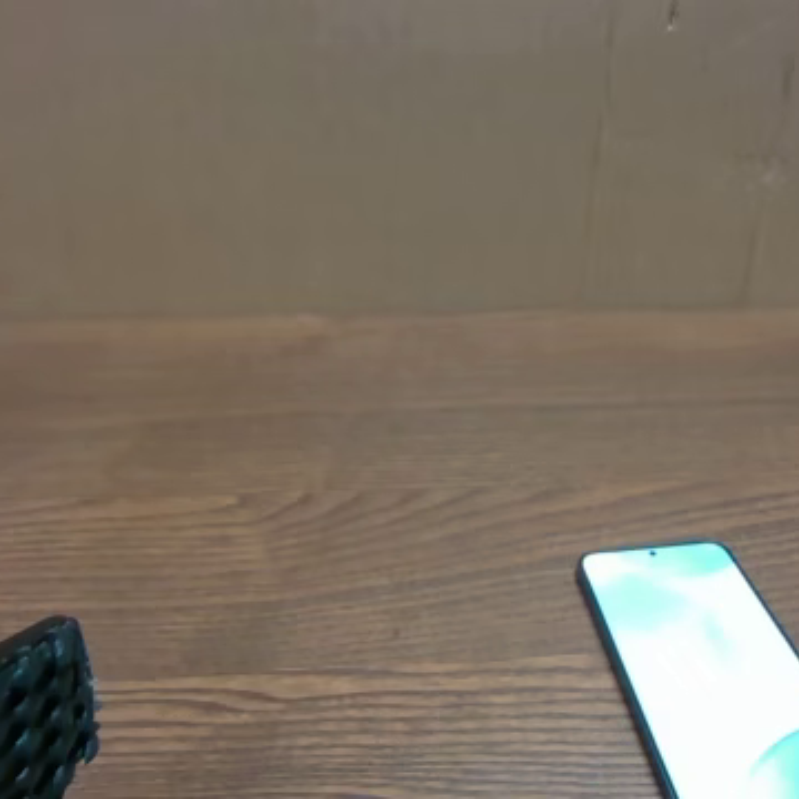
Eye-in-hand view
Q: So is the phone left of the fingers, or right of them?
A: Should be right.
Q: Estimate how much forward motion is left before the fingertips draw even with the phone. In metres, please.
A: 0.147m more.
